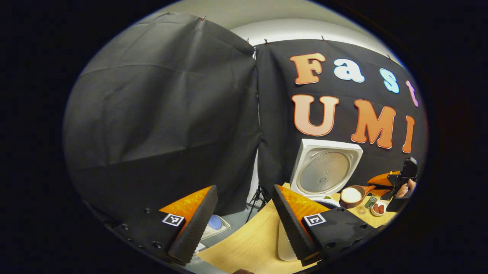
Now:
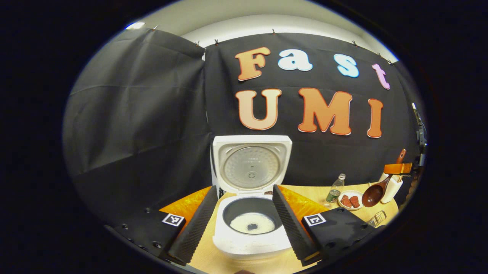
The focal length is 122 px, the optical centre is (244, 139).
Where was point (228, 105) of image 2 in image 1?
[282, 107]
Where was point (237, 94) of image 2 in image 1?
[293, 97]
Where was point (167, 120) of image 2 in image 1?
[224, 115]
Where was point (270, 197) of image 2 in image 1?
[329, 202]
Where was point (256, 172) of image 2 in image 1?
[328, 176]
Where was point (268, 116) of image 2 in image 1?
[324, 123]
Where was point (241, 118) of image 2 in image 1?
[296, 122]
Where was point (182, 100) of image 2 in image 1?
[239, 96]
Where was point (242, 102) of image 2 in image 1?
[299, 106]
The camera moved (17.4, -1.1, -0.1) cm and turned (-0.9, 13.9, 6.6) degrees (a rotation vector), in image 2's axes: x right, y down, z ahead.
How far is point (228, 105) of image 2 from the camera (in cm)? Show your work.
Match in image 1: (282, 107)
Lens distortion: too large to triangulate
Depth ~ 93.6 cm
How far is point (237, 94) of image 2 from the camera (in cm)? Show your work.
Match in image 1: (293, 97)
Lens distortion: too large to triangulate
Depth ~ 86.4 cm
